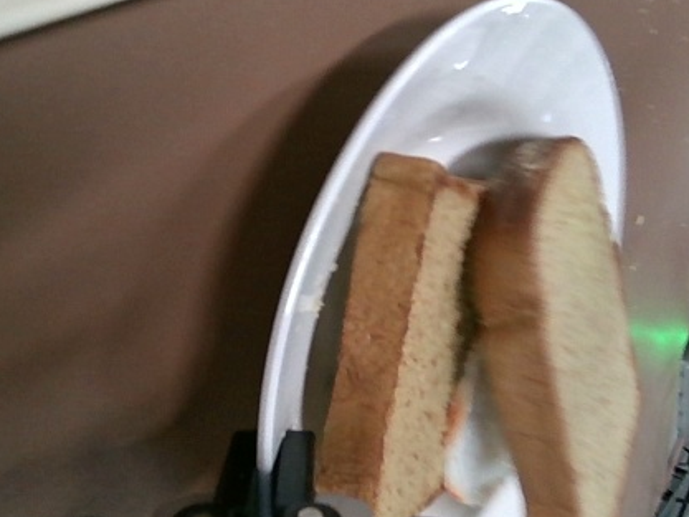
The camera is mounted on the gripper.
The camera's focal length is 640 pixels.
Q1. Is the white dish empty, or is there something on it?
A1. It is not empty; it has food on it.

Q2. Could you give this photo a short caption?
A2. Two thick pieces of bread or cake rest on a white dish on a brown surface.

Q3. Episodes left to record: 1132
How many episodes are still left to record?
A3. 1132 episodes

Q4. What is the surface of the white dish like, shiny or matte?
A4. Shiny and glossy

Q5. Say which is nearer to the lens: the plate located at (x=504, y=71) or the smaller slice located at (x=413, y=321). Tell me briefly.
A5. It looks like the smaller slice is nearer.

